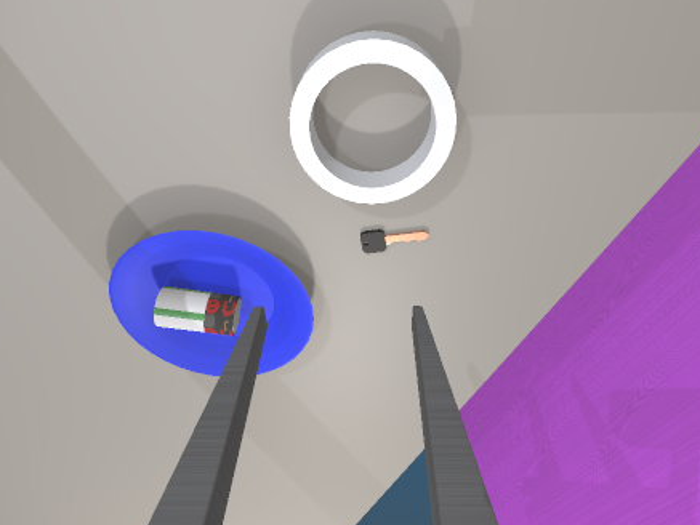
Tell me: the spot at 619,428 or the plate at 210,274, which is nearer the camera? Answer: Should be the plate at 210,274.
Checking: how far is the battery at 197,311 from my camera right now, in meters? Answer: Estimated at 0.345 m.
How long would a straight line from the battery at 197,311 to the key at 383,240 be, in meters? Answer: Approximately 0.156 m.
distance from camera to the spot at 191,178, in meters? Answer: 0.311 m.
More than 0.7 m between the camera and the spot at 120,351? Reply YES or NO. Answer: NO
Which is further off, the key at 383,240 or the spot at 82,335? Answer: That's the spot at 82,335.
